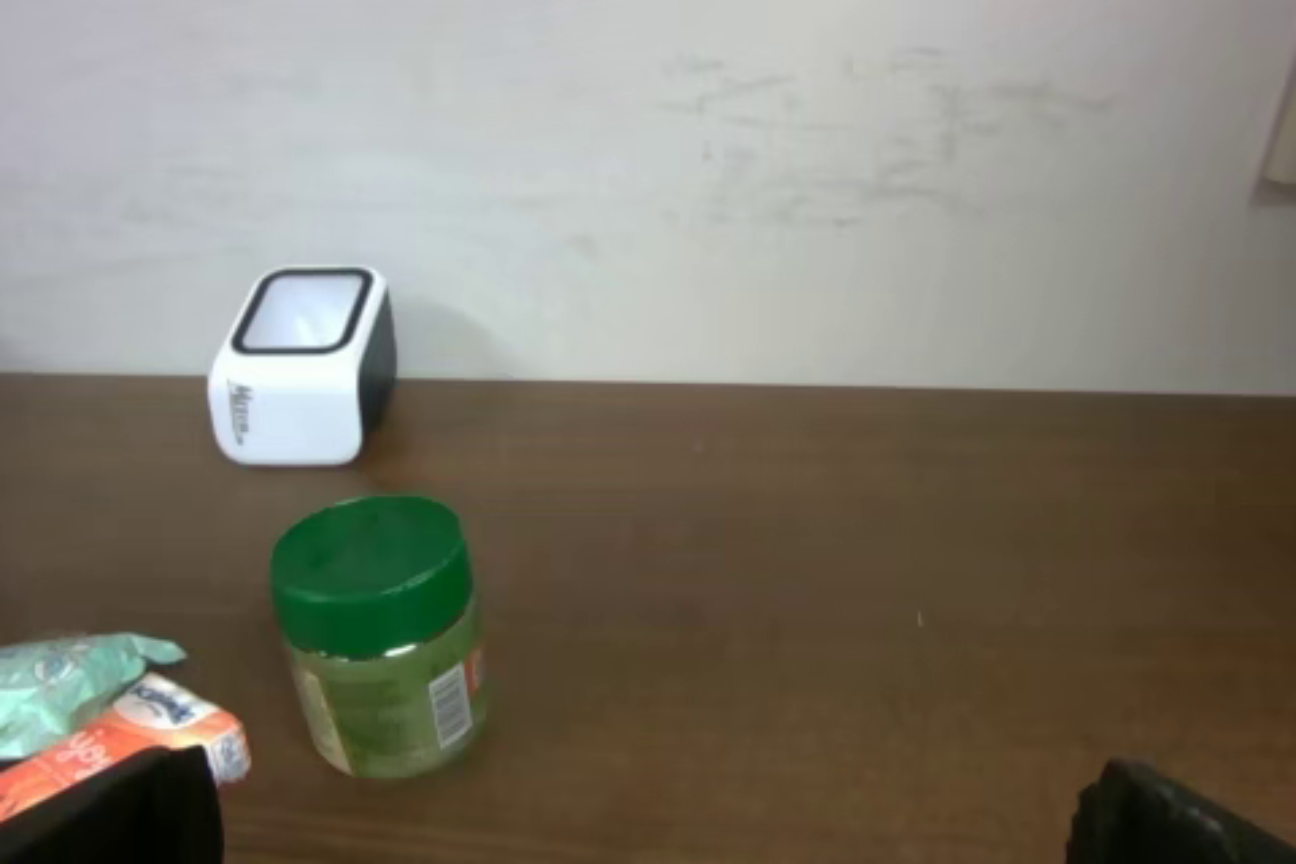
In a left-right mirrored copy of this photo, which side shows the barcode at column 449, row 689, right or left?
(A) right
(B) left
A
If a hook dragged the jar horizontally until it reached the nearer side edge of the picture, would it move right or left?
(A) left
(B) right
A
